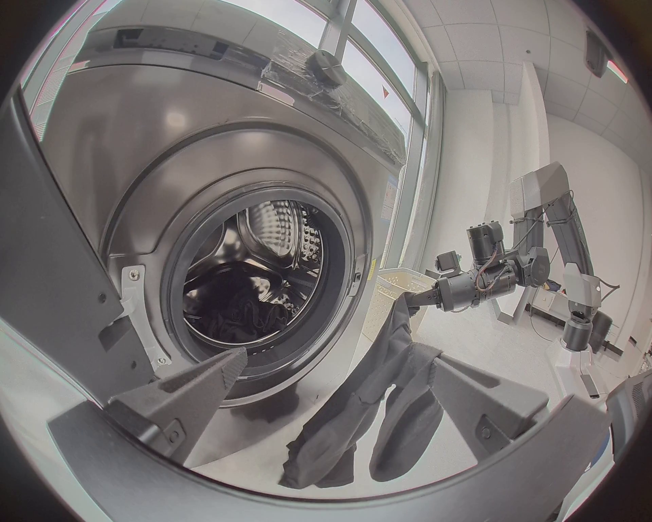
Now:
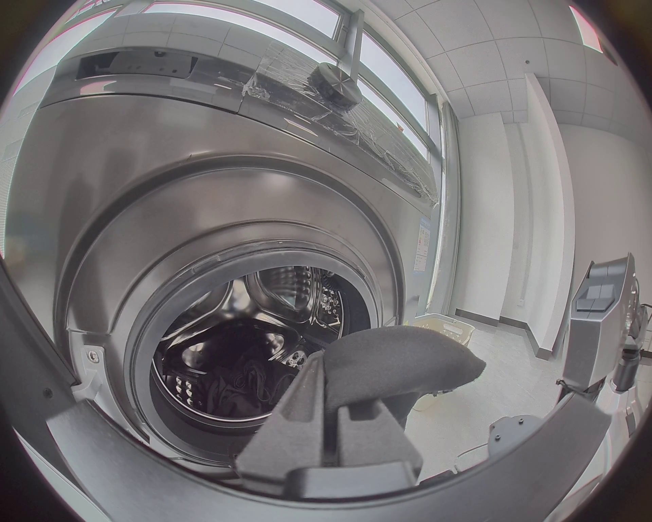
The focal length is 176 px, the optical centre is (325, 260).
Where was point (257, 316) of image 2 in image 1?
[246, 260]
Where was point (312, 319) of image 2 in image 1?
[294, 265]
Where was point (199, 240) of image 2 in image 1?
[229, 178]
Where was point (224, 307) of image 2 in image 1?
[218, 253]
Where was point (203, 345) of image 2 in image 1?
[197, 291]
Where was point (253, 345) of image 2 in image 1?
[243, 288]
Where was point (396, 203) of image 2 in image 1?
[367, 161]
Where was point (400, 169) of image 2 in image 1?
[373, 135]
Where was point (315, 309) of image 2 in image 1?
[297, 256]
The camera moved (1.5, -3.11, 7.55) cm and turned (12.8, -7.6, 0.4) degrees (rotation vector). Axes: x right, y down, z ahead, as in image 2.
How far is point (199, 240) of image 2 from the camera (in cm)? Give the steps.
In image 1: (229, 178)
Lens distortion: too large to triangulate
Depth ≈ 11.1 cm
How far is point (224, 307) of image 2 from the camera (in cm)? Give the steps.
In image 1: (218, 253)
Lens distortion: too large to triangulate
Depth ≈ 37.7 cm
